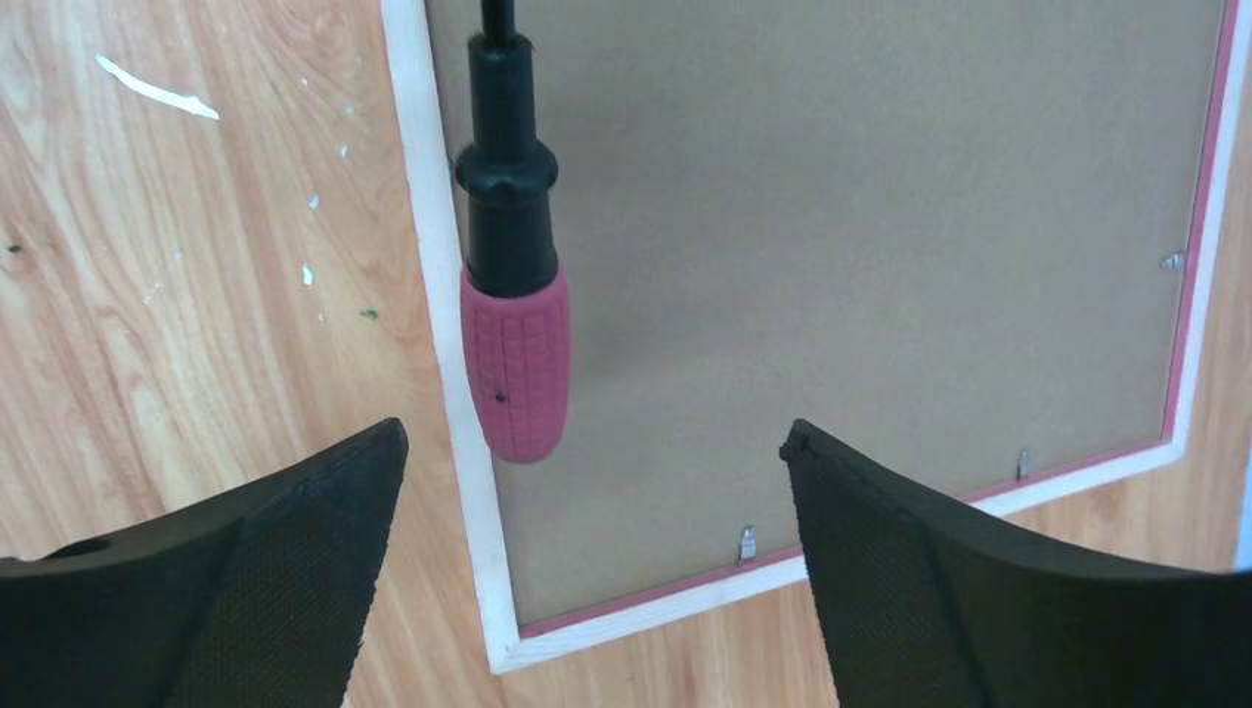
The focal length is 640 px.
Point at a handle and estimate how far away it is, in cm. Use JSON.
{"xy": [514, 328], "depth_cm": 11.8}
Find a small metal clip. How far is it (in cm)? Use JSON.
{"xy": [749, 531], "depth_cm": 30.5}
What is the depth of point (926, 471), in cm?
33.6
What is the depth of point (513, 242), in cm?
10.5
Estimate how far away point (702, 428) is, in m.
0.284
